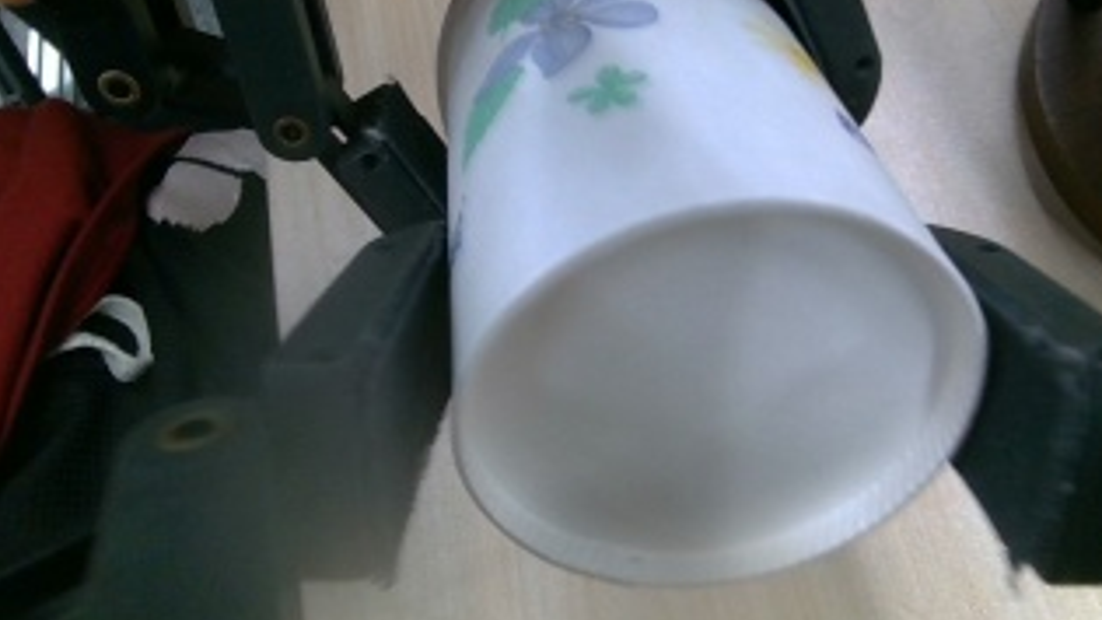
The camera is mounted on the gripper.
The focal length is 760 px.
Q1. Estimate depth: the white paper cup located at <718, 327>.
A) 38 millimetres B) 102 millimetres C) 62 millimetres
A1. C

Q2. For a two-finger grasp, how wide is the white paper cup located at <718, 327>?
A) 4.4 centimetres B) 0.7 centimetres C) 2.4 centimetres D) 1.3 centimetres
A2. A

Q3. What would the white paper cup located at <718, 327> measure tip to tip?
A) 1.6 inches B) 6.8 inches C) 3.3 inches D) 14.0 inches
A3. C

